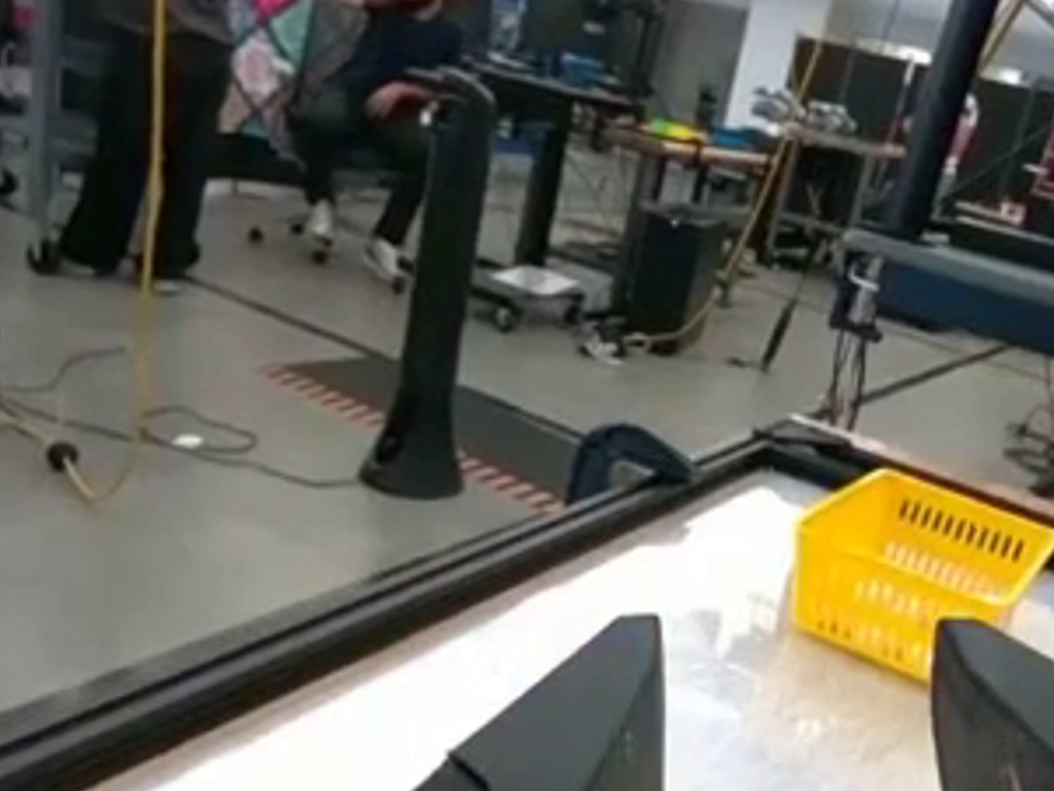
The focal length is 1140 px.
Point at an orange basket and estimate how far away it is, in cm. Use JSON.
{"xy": [919, 533], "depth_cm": 67.9}
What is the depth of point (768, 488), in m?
0.784
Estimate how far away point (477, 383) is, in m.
3.866
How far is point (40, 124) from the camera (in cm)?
401.1
